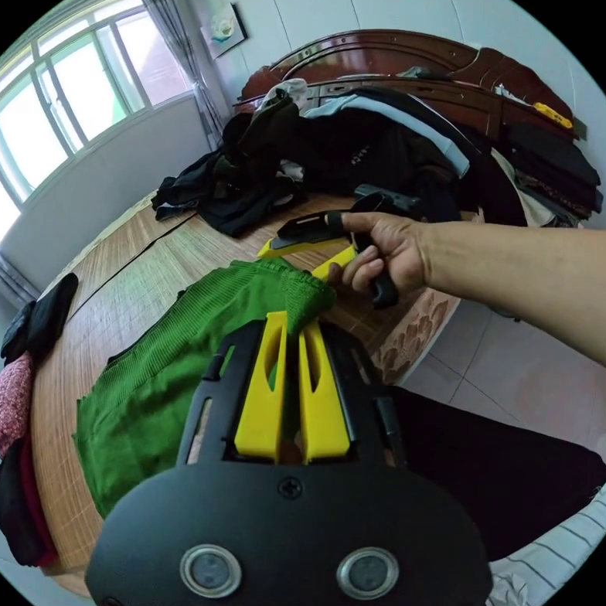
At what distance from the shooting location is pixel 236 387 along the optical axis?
76 millimetres

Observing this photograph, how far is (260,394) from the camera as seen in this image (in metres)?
0.07

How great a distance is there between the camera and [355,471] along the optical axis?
0.05 metres

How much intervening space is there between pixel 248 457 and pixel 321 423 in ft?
0.09

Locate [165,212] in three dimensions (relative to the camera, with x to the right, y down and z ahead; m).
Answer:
(-0.616, -0.423, 0.822)

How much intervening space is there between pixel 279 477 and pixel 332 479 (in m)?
0.01

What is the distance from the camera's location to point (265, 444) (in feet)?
0.19

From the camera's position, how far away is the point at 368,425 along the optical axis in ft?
0.21

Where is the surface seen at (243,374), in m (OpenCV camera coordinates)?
(-0.024, 0.028, 0.081)

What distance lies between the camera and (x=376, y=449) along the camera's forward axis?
5.8 cm

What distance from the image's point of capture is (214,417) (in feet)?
0.21

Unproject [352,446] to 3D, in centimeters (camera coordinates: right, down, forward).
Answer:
(1.7, 4.7, 6.1)

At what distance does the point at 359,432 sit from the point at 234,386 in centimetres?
4.8

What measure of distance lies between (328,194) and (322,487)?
737 millimetres

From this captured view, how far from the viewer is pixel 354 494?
0.135 feet

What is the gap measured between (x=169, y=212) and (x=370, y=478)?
1.09 meters

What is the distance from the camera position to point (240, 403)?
7.1 centimetres
